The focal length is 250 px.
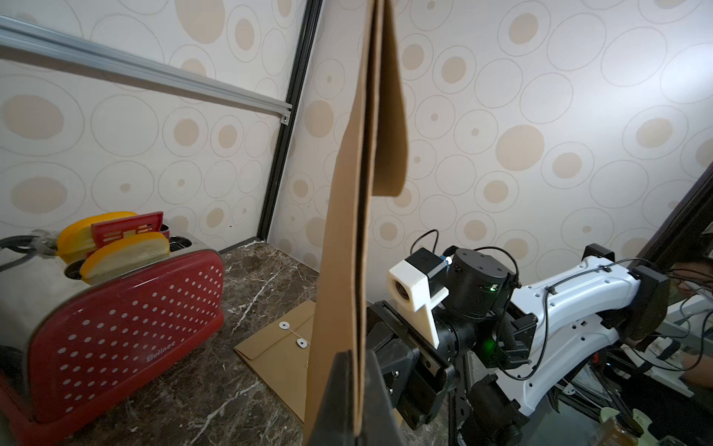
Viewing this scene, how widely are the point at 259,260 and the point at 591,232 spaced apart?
90.6 cm

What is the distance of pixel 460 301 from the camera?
27.7 centimetres

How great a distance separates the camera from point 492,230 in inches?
27.24

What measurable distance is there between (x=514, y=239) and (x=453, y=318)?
509mm

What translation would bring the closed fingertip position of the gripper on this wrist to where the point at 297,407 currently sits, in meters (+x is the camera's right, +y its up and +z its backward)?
(-0.101, -0.259, -0.350)

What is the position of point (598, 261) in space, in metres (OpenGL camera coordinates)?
(0.382, -0.055, -0.387)

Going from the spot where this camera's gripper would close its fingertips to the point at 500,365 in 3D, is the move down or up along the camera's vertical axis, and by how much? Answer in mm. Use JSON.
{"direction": "down", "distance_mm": 113}

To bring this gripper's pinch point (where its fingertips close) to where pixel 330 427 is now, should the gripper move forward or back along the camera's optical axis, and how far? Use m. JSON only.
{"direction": "back", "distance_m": 0.034}

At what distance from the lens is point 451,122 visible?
0.674 m

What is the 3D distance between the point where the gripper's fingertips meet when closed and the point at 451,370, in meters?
0.172

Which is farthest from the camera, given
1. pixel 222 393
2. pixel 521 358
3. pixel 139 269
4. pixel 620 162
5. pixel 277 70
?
pixel 277 70

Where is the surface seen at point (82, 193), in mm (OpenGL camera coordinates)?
(-471, 49, -432)

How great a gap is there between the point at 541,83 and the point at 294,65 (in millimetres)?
668

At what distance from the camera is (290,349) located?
0.542m

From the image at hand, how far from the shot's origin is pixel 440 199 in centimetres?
72.4

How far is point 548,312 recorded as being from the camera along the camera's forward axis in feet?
1.108

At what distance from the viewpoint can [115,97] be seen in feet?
1.380

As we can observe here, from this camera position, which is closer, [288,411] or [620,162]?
[288,411]

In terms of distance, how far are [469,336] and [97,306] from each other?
44.1cm

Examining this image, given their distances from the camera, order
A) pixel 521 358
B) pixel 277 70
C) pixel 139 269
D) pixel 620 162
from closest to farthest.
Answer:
pixel 521 358
pixel 139 269
pixel 620 162
pixel 277 70

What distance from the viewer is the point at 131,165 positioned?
0.484 metres

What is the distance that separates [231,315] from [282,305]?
124mm

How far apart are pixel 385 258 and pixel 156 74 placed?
692 millimetres

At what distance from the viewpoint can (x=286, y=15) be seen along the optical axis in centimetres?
67.2

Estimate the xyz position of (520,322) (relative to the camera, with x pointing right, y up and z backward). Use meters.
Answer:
(0.203, -0.113, -0.303)

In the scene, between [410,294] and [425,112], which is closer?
[410,294]
